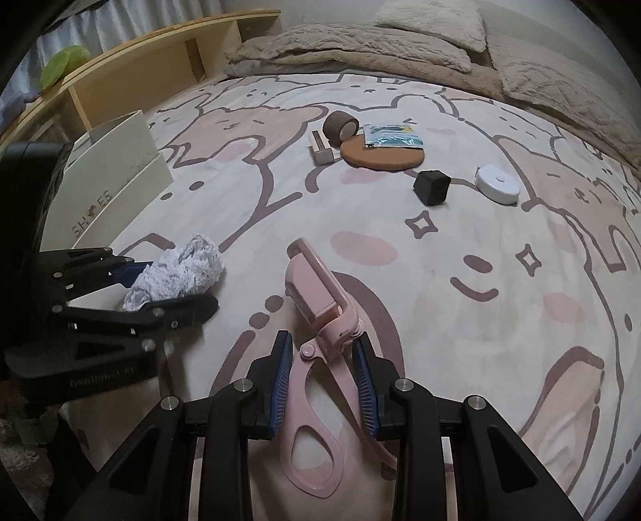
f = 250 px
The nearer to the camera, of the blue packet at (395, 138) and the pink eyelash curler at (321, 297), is the pink eyelash curler.
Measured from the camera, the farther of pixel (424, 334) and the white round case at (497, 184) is the white round case at (497, 184).
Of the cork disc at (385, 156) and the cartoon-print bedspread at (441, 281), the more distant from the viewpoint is the cork disc.
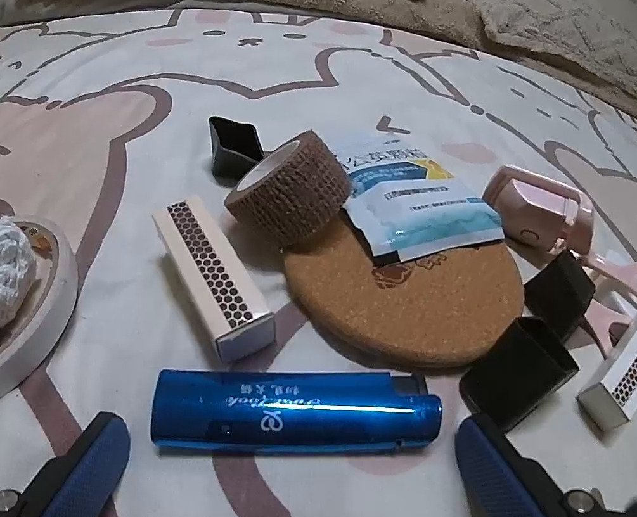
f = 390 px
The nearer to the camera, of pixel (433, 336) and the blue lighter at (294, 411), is the blue lighter at (294, 411).
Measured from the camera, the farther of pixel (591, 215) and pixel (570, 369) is pixel (591, 215).
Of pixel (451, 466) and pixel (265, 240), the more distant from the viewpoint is pixel (265, 240).
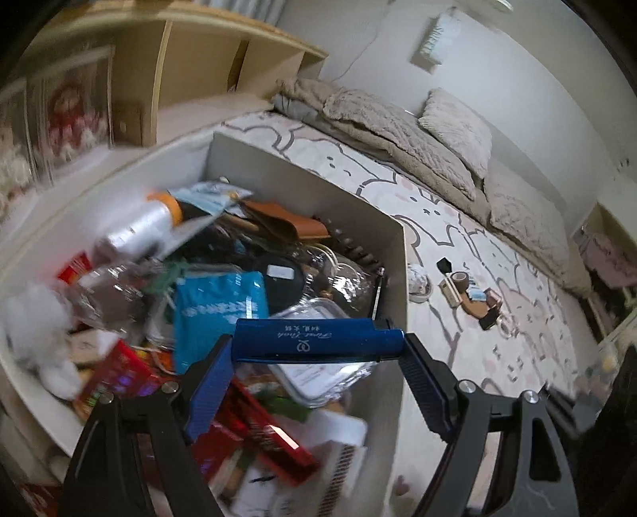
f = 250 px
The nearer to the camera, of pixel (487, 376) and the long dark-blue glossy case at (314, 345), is the long dark-blue glossy case at (314, 345).
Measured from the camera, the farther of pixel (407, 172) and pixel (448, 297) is pixel (407, 172).
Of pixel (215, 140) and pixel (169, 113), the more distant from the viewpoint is pixel (169, 113).
